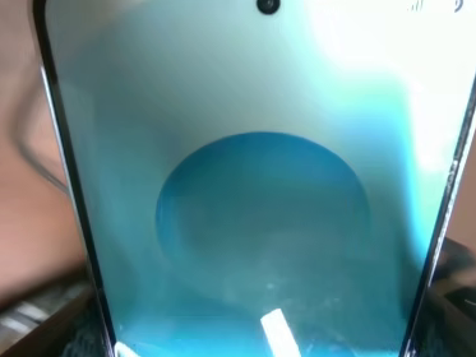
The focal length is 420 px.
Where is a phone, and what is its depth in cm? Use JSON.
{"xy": [267, 83], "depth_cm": 6.5}
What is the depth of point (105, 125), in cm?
6.8
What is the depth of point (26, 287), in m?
0.41
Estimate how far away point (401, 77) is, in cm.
6.5
